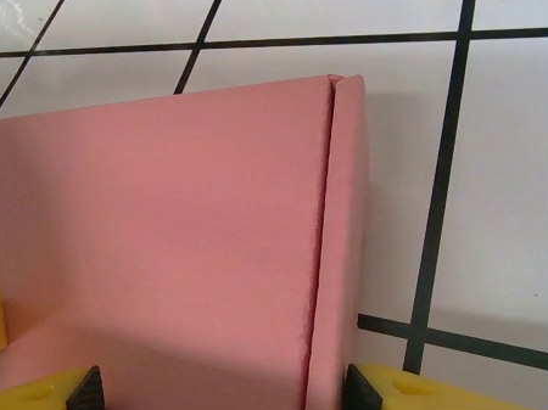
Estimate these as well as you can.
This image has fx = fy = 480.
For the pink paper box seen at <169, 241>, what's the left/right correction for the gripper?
Approximately 1.2 centimetres to the left.
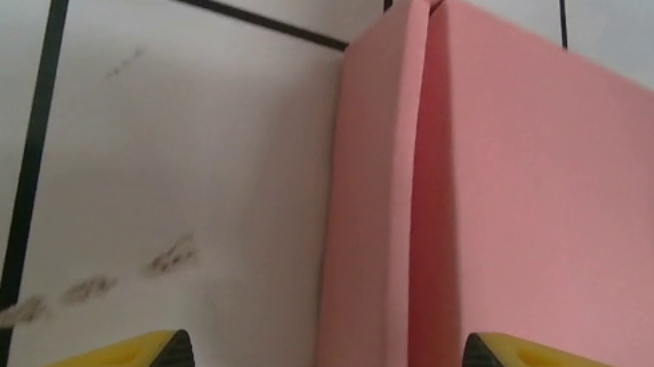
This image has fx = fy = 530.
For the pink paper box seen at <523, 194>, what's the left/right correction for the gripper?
Approximately 5.2 centimetres to the right.
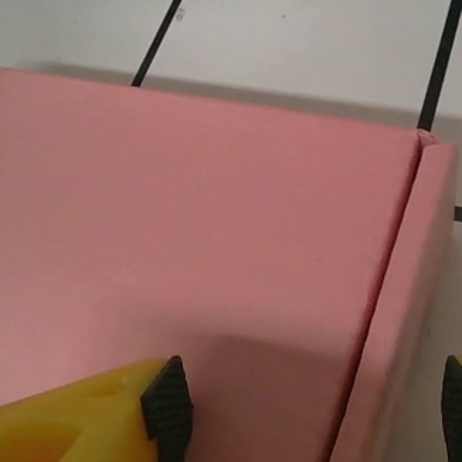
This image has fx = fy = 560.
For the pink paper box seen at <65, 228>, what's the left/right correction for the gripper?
Approximately 5.3 centimetres to the left.
